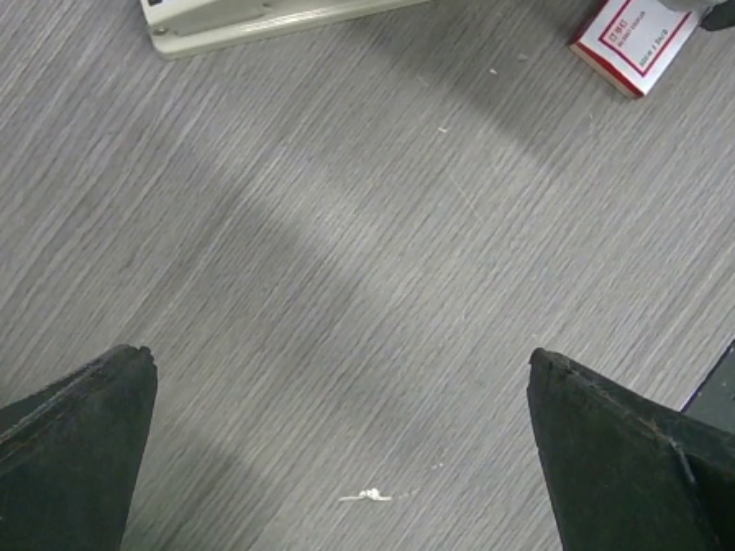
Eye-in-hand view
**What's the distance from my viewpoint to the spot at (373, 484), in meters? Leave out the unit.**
0.292

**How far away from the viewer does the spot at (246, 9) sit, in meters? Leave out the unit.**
0.247

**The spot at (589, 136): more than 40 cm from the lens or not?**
no

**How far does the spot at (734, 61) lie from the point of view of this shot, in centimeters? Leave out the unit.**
30.3

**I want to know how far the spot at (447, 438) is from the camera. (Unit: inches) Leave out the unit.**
11.6

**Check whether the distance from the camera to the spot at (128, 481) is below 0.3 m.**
yes

